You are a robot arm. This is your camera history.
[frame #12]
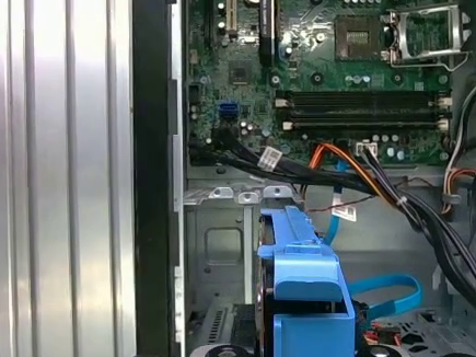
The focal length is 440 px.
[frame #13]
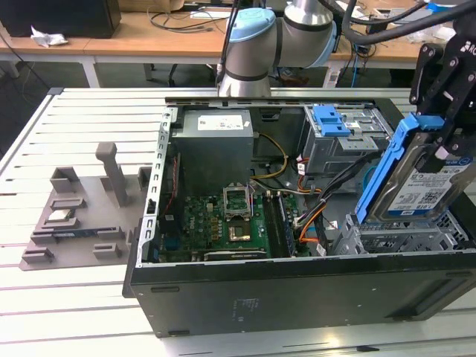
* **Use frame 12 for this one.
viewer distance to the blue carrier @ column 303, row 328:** 11 cm.
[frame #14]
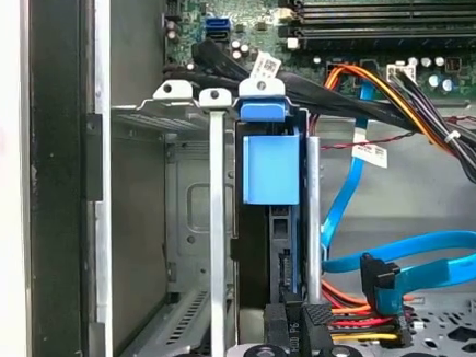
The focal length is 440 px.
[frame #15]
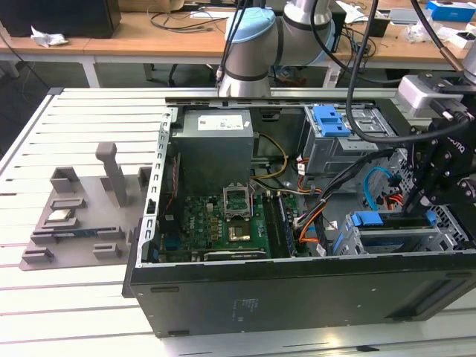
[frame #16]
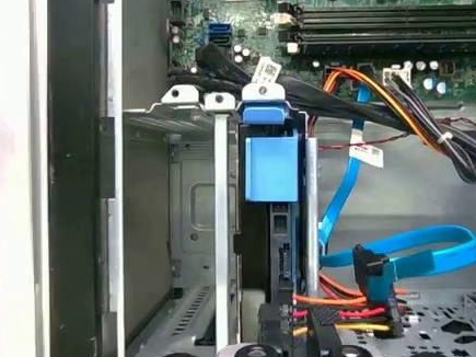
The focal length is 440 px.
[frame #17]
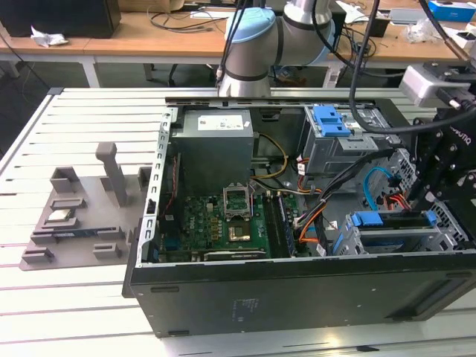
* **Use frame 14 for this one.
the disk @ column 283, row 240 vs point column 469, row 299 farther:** Point column 469, row 299.
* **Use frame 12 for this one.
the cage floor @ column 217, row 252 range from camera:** 42 cm.
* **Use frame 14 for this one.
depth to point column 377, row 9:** 28 cm.
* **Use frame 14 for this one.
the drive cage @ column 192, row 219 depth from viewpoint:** 33 cm.
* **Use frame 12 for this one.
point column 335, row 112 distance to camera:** 39 cm.
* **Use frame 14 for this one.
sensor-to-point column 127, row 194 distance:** 24 cm.
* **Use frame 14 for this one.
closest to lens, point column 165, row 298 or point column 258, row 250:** Point column 258, row 250.
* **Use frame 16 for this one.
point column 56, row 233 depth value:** 17 cm.
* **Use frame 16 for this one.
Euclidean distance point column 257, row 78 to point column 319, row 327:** 15 cm.
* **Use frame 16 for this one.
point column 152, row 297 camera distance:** 28 cm.
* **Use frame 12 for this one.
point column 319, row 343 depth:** 11 cm.
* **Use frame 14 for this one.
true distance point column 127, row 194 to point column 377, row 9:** 20 cm.
